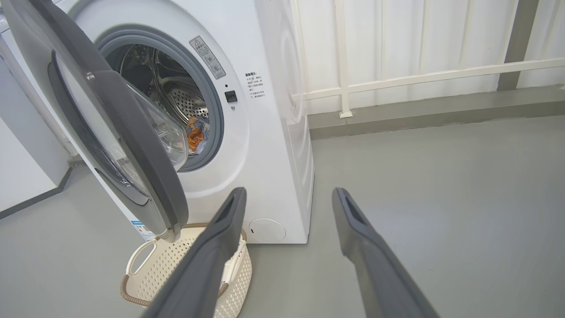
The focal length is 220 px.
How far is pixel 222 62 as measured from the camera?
1.330 ft

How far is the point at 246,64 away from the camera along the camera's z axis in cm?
38.5

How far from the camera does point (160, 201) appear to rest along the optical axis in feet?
0.925

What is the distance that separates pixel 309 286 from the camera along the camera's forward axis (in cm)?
53.0

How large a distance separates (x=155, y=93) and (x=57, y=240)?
2.795 feet

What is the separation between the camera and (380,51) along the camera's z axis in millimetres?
1049

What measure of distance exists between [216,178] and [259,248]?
0.875 ft

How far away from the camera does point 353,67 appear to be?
43.37 inches

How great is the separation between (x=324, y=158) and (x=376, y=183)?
293 mm

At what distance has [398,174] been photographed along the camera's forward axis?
831 mm

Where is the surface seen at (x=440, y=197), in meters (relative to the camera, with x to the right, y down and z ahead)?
(0.511, 0.128, 0.686)

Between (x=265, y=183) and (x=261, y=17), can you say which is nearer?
(x=261, y=17)

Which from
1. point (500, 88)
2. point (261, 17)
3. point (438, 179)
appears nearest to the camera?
point (261, 17)

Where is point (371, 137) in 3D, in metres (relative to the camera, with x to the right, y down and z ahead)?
(0.478, -0.108, 1.151)

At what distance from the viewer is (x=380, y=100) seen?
4.069ft

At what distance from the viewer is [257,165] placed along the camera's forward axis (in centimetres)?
49.7

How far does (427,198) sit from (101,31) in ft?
3.126

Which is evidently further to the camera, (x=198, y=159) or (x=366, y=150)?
(x=366, y=150)

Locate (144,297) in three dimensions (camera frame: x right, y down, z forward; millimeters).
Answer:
(-339, 344, 519)

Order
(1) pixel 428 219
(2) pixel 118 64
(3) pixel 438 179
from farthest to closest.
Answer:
(3) pixel 438 179 → (1) pixel 428 219 → (2) pixel 118 64

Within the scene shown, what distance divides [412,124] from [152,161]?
4.076 feet

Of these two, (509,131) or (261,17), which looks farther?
(509,131)

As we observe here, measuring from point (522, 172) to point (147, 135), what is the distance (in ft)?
3.518
